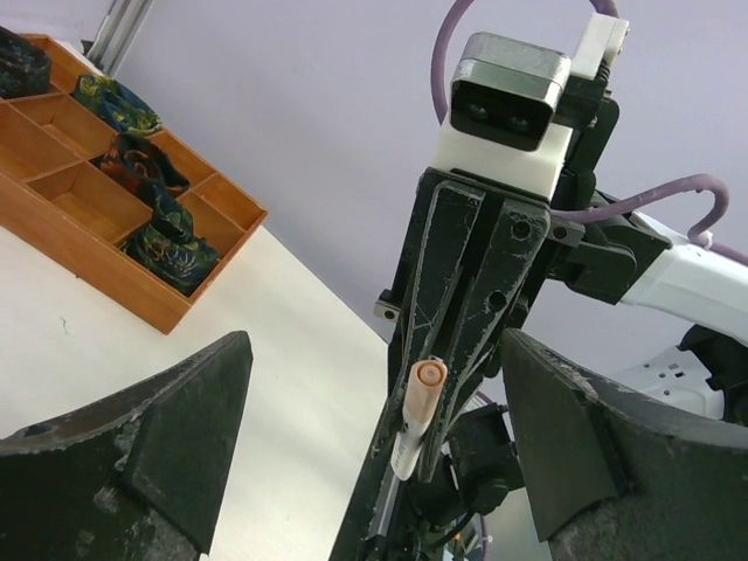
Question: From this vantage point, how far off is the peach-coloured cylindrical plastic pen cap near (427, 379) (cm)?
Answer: It's 15.7 centimetres away.

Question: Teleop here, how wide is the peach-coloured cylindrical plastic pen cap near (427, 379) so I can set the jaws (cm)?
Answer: roughly 1.2 centimetres

